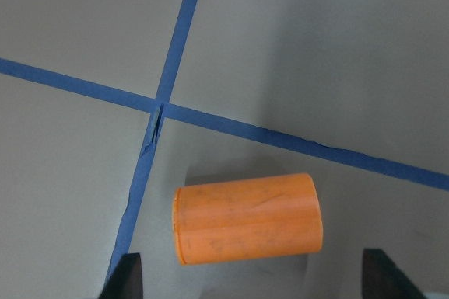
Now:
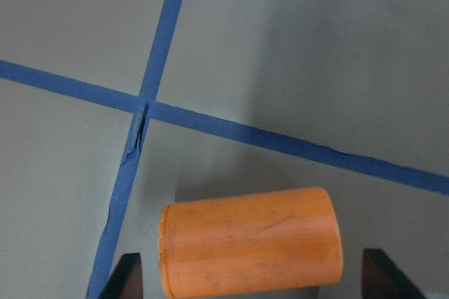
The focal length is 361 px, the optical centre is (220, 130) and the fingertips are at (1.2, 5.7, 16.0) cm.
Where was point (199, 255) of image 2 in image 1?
[205, 225]
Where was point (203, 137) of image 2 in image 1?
[210, 133]
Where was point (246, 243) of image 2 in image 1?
[243, 215]
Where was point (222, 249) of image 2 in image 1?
[224, 220]
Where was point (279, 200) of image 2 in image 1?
[271, 182]
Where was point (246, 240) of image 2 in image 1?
[243, 213]
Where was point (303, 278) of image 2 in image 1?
[291, 245]
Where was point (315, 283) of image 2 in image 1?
[301, 251]
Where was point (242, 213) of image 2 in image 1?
[240, 192]
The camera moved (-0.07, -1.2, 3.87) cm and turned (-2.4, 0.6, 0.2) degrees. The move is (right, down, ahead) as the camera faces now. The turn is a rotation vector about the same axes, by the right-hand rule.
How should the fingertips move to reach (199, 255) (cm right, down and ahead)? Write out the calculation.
Match in image 1: (205, 225)
Lens distortion: small
Corrected for the turn = (205, 225) rotated by (2.4, -0.6, -0.2) degrees = (202, 209)
Shift in y = 209 − 255 = -46 px
Pixels from centre = 209 − 130 = 79 px
Depth = (focal length × move down − pixels from centre × move ahead) ÷ shift = (361 × (-1.2) − 79 × 3.87) ÷ (-46) = (-433.2 − 305.73) ÷ (-46) = -738.93 ÷ (-46) = 16.1 cm
Right of the camera = (x − centre x) × depth ÷ focal length = (199 − 220) × 16.1 ÷ 361 = -0.9 cm
Down from the camera = (y − centre y) × depth ÷ focal length = (255 − 130) × 16.1 ÷ 361 = 5.6 cm
From the fingertips = (right, down, depth) − fingertips = (-0.9, 5.6, 16.1) − (1.2, 5.7, 16.0) = (-2.1, -0.1, 0.1) cm
If I closed now, would that point be between the fingertips? maybe
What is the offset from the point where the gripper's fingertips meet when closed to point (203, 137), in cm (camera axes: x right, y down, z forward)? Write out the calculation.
Match in image 1: (210, 133)
Lens distortion: small
Corrected for the turn = (210, 133) rotated by (2.4, -0.6, -0.2) degrees = (206, 118)
Shift in y = 118 − 137 = -19 px
Pixels from centre = 118 − 130 = -12 px
Depth = (focal length × move down − pixels from centre × move ahead) ÷ shift = (361 × (-1.2) − (-12) × 3.87) ÷ (-19) = (-433.2 − (-46.44)) ÷ (-19) = -386.76 ÷ (-19) = 20.4 cm
Right of the camera = (x − centre x) × depth ÷ focal length = (203 − 220) × 20.4 ÷ 361 = -1.0 cm
Down from the camera = (y − centre y) × depth ÷ focal length = (137 − 130) × 20.4 ÷ 361 = 0.4 cm
From the fingertips = (right, down, depth) − fingertips = (-1.0, 0.4, 20.4) − (1.2, 5.7, 16.0) = (-2.2, -5.3, 4.4) cm
If I closed now, would that point be between the fingertips? no
